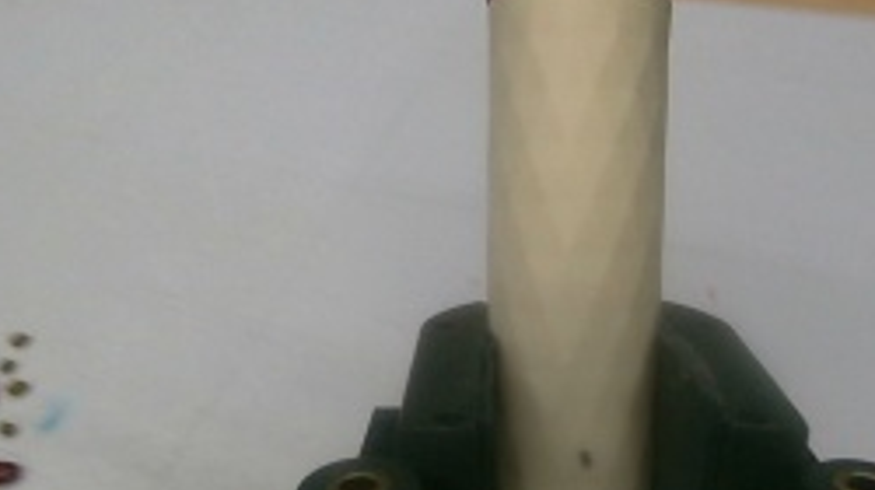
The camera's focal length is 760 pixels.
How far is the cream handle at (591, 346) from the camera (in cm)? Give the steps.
Actual span ≈ 1.8 cm
Endpoints: (497, 345), (651, 347)
Apparent span = sqrt((651 - 497)^2 + (347 - 345)^2) = 154 px
Depth = focal length * actual span / apparent span = 760 * 1.8 / 154 = 8.9 cm
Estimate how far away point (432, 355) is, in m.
0.09
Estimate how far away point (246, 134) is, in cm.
30.6
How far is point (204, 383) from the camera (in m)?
0.23
